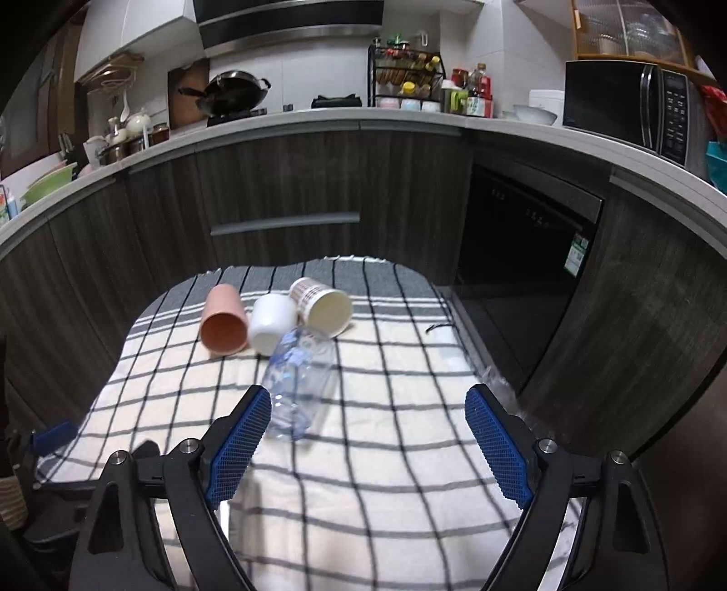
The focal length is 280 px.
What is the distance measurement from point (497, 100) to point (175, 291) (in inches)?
49.27

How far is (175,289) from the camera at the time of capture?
1.689ft

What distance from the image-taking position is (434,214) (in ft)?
3.33

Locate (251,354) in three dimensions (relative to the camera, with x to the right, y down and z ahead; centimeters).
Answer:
(-16.9, 6.1, 37.8)

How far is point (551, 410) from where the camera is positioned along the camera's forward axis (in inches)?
22.02

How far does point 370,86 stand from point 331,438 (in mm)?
1547

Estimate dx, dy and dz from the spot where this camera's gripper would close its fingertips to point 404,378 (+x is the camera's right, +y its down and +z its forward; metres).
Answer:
(0.045, 0.047, 0.219)

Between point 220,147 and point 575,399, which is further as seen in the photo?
point 220,147

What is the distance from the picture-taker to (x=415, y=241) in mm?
1081

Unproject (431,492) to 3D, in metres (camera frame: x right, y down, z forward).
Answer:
(0.062, 0.175, 0.228)

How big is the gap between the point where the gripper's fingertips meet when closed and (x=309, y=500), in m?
0.18

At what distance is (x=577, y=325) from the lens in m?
0.47

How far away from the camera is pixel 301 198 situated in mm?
936

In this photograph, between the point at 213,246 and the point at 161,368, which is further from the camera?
the point at 213,246

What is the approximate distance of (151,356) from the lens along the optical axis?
1.181 ft

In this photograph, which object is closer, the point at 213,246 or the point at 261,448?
the point at 261,448

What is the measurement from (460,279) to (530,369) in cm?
55.3

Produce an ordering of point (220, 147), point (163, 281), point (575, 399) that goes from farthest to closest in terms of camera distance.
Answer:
point (163, 281) > point (220, 147) > point (575, 399)

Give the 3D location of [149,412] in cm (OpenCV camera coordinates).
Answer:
(-29.9, 13.6, 27.9)

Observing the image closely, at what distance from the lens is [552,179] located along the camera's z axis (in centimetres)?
48.5

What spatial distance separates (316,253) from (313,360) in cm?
84.7

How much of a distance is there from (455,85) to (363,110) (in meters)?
0.59

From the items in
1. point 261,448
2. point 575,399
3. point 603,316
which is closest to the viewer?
point 261,448

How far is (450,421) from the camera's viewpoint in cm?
29.4

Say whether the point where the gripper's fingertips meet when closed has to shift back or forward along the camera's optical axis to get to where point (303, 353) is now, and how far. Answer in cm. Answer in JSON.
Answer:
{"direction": "forward", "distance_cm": 16.1}

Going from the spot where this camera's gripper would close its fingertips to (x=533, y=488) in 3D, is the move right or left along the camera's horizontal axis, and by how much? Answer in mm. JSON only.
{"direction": "right", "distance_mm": 45}

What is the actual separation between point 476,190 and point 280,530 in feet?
3.44
